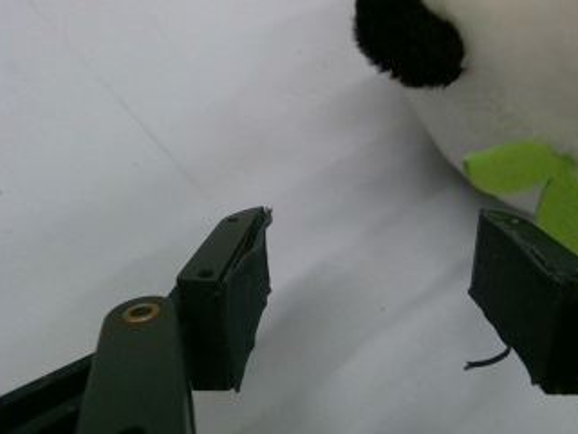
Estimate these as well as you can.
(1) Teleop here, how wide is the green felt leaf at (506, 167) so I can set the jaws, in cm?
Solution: Approximately 1.2 cm.
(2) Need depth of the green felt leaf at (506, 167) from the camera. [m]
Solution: 0.107 m or so.
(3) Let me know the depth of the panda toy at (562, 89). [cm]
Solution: Looks like 9.8 cm.
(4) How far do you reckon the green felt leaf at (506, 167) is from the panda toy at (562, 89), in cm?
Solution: It's about 2.3 cm.
